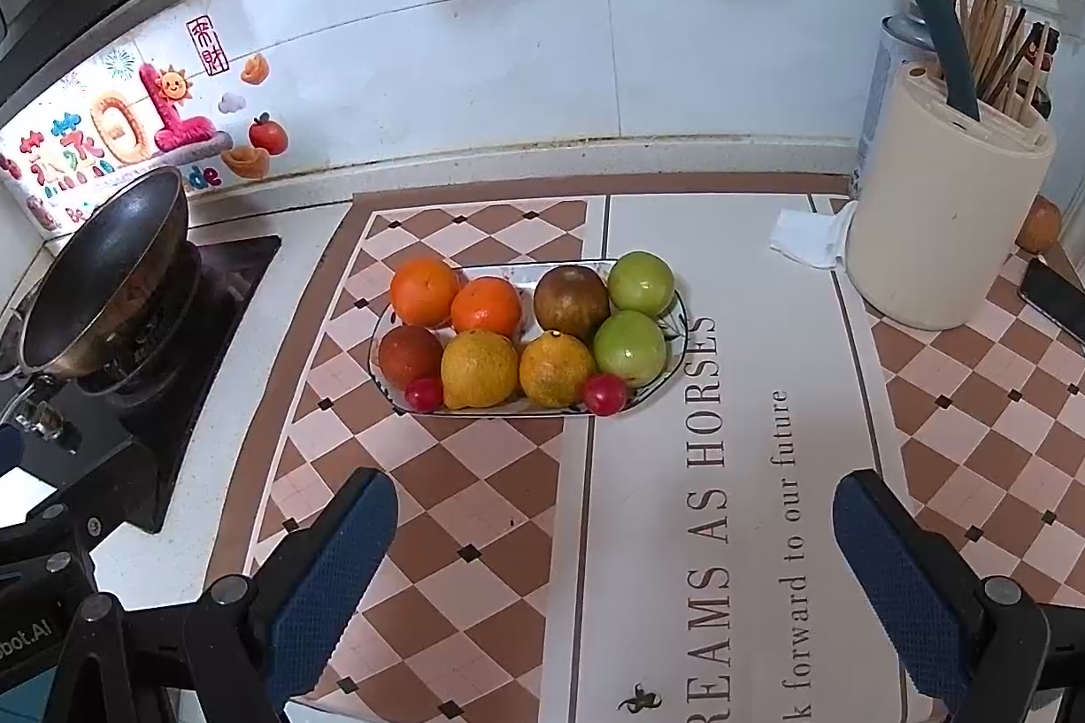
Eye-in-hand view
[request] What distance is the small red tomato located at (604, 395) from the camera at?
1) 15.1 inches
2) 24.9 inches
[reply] 1
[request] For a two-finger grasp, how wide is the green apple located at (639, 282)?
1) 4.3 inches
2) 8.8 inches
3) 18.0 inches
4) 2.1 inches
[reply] 4
